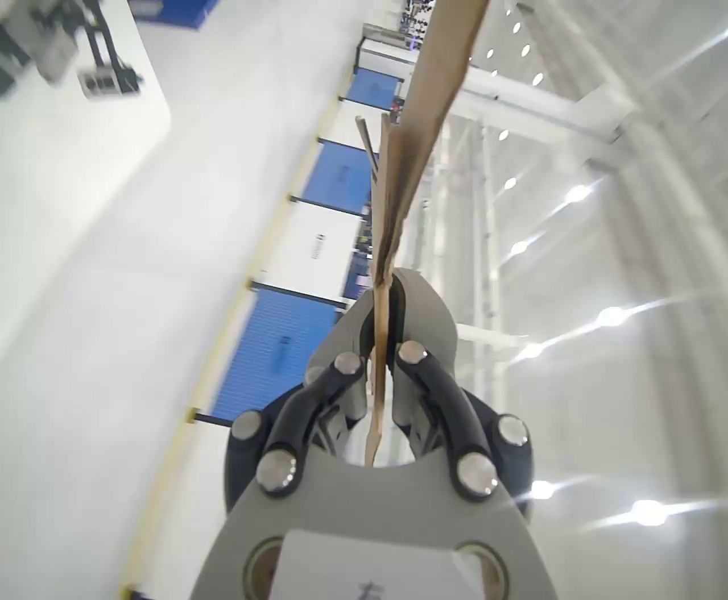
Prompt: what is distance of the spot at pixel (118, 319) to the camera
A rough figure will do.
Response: 151 cm

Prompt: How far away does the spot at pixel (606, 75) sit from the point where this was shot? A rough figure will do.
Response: 343 cm

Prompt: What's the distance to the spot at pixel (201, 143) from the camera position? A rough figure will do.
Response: 187 cm

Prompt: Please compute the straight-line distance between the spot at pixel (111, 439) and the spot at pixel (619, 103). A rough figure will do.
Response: 603 cm

